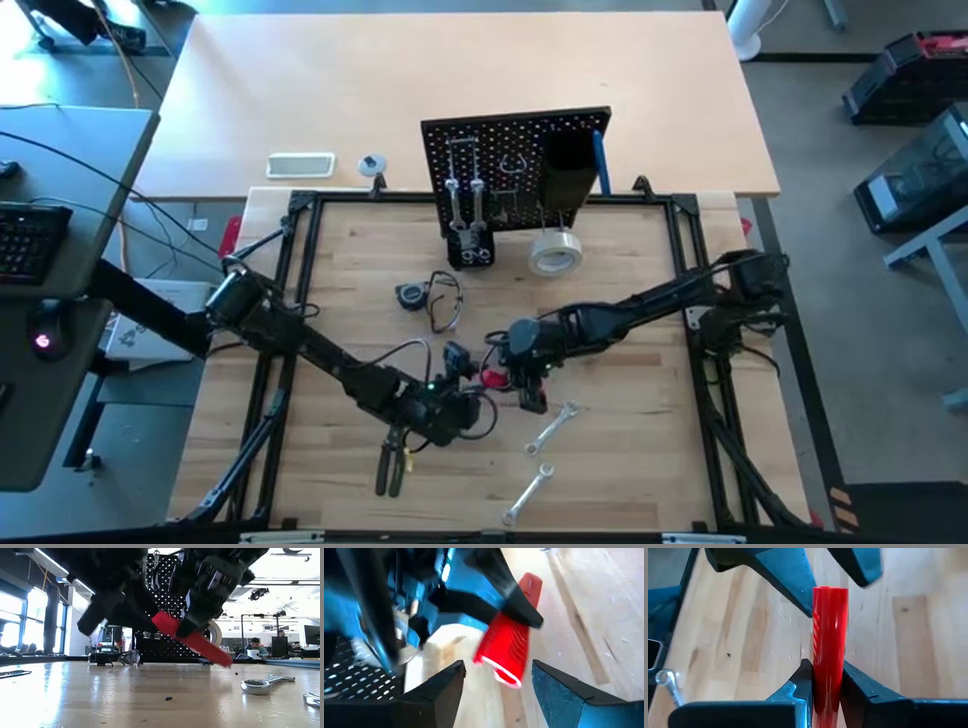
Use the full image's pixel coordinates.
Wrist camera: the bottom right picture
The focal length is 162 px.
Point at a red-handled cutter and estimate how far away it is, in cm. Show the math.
Pixel: (830, 642)
Opposite edges: (813, 656), (844, 656)
Size in the image = 844 - 813 = 31 px
True size: about 1.5 cm
Depth = focal length * true size / size in the image = 162 * 1.5 / 31 = 7.8 cm
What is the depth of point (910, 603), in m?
0.160
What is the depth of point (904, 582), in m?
0.168
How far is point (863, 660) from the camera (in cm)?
15.8
